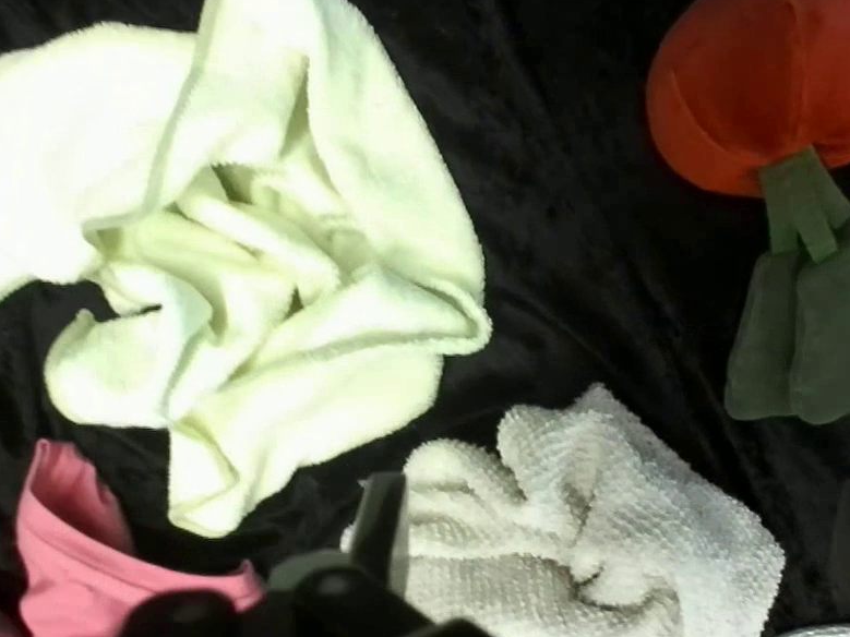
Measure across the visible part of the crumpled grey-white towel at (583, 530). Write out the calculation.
Actual span ~ 16.6 cm
Opposite edges: (408, 457), (770, 609)
Span in the image = sqrt((770 - 408)**2 + (609 - 457)**2) = 393 px
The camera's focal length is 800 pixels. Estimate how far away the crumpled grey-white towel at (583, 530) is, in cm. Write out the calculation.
Depth = focal length * actual span / span in the image = 800 * 16.6 / 393 = 33.8 cm
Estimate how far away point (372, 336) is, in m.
0.311
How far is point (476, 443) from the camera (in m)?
0.375
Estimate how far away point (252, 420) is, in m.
0.343
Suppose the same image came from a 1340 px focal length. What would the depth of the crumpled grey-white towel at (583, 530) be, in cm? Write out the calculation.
Depth = focal length * actual span / span in the image = 1340 * 16.6 / 393 = 56.6 cm
